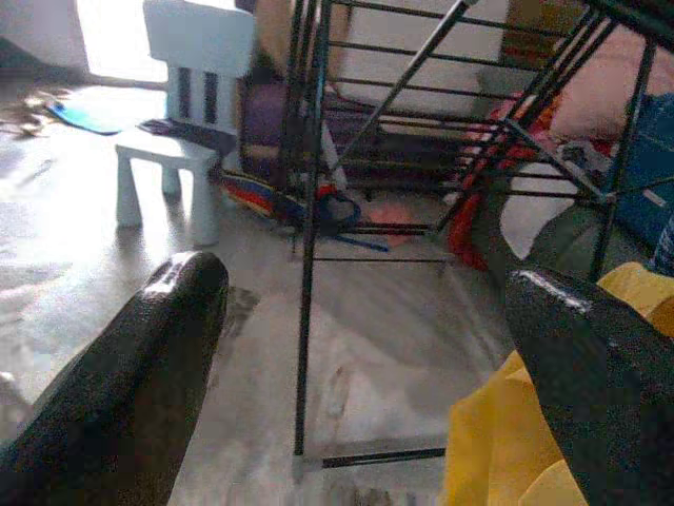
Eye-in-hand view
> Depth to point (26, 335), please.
approx. 90 cm
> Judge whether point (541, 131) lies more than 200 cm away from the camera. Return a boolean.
false
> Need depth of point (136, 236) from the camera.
approx. 120 cm
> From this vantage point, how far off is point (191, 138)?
approx. 115 cm
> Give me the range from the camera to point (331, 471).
approx. 80 cm
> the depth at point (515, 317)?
approx. 10 cm
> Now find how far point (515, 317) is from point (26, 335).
approx. 107 cm
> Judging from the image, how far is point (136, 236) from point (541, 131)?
approx. 113 cm
